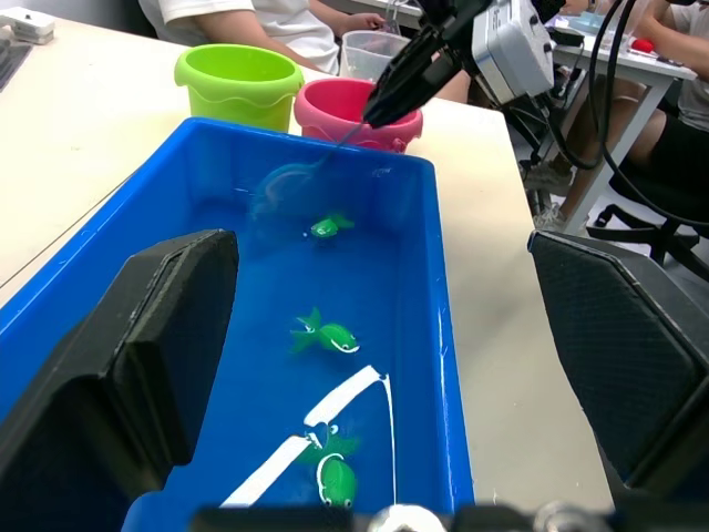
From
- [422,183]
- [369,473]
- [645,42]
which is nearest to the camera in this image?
[369,473]

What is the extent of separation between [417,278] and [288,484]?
12.4 cm

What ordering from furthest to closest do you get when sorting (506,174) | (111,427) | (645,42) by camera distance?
1. (645,42)
2. (506,174)
3. (111,427)

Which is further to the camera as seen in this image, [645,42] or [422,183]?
[645,42]

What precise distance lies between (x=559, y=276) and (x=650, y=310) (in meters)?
0.025

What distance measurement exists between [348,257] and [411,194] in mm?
67

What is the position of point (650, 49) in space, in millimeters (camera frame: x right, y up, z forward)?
(731, 529, 1037)

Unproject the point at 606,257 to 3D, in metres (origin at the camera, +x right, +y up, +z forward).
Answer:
(0.044, 0.001, 0.073)

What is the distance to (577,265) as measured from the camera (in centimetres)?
8.0

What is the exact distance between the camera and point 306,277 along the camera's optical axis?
30.3 cm

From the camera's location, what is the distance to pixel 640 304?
0.064m

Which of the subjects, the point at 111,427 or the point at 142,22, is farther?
the point at 142,22

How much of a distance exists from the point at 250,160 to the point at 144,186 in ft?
0.307

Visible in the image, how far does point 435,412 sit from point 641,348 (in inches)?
4.62

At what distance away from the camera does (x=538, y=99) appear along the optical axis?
215 millimetres

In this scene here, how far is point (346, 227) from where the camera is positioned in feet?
1.154

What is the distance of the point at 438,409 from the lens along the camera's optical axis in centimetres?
17.1

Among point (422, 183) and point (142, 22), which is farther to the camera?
point (142, 22)

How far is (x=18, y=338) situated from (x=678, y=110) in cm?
149.5

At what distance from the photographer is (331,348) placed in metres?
0.254

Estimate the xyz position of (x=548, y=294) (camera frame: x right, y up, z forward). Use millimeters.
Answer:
(42, -6, 92)

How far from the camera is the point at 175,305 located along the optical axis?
63mm

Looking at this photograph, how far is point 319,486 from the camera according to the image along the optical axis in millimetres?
194
